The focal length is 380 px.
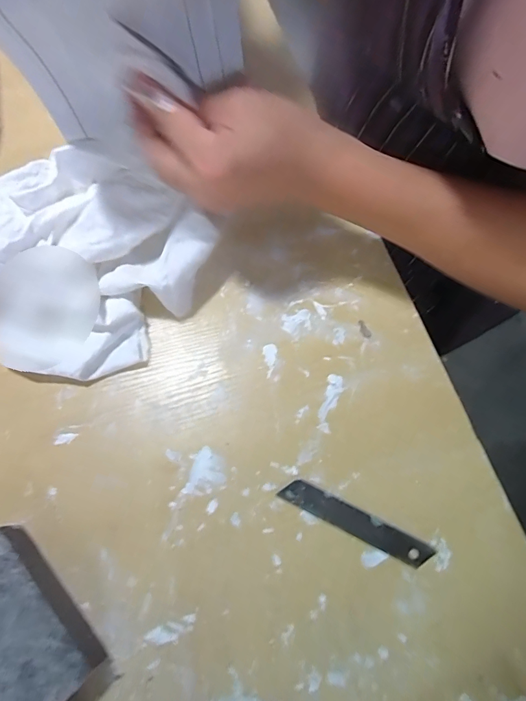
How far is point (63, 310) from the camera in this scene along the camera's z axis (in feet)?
0.924

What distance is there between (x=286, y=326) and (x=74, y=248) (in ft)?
0.545

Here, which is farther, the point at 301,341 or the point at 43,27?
the point at 301,341

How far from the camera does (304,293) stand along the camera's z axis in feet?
1.012

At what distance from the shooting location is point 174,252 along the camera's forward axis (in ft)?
0.945

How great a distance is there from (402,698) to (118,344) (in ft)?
0.927

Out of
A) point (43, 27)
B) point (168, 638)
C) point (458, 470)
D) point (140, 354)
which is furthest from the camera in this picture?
point (140, 354)

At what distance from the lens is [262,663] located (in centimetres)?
22.2

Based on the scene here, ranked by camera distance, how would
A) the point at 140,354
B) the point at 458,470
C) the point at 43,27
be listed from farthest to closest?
the point at 140,354 → the point at 458,470 → the point at 43,27

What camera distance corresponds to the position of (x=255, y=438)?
27.1cm

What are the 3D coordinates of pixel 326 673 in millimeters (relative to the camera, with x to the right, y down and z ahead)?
(37, 185, 220)

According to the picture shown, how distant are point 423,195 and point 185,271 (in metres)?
0.165

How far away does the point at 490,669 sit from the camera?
8.58 inches

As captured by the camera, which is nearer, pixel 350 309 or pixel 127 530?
pixel 127 530

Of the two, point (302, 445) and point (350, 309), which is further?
point (350, 309)

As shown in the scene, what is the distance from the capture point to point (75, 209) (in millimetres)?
284

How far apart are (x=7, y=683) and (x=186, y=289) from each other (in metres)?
0.252

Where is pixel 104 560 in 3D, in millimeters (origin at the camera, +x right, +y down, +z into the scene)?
(-101, 133, 245)

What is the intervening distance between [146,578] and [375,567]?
0.468 ft

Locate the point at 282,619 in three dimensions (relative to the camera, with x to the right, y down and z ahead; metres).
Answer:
(0.011, 0.160, 0.230)

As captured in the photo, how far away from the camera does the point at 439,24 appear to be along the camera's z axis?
15.6cm

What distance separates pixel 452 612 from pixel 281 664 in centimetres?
10.5

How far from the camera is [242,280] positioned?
1.032 feet
